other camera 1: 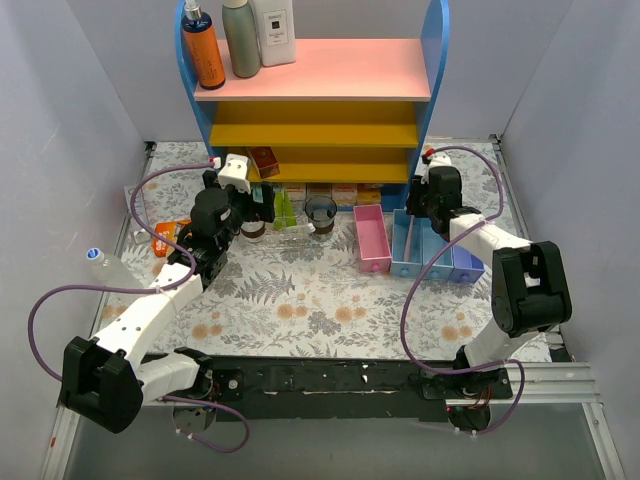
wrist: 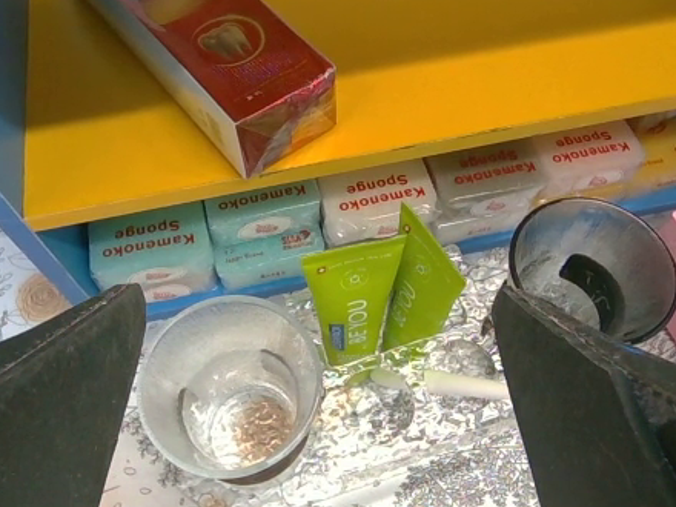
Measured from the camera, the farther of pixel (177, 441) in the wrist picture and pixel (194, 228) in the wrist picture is pixel (194, 228) in the wrist picture.
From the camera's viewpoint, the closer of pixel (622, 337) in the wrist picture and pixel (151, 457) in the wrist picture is pixel (622, 337) in the wrist picture.
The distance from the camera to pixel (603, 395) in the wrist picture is 9.6 cm.
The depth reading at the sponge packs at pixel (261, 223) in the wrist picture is 36.8 cm.
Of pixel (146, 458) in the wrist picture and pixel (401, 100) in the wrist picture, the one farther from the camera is pixel (146, 458) in the wrist picture.
